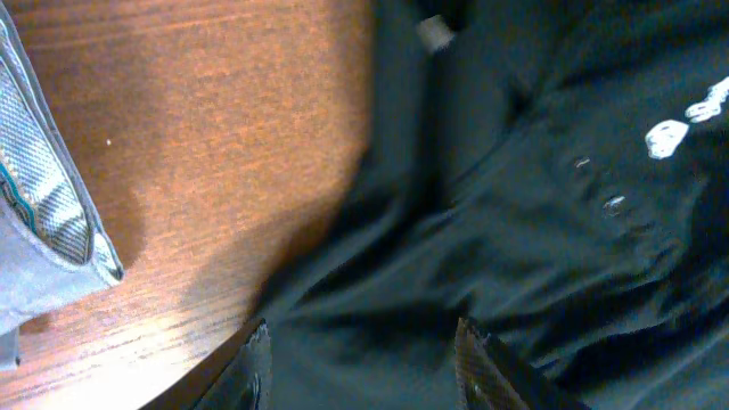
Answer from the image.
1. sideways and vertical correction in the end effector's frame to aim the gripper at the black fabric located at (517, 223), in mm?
right by 95, down by 39
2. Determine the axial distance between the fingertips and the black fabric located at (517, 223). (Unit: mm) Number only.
131
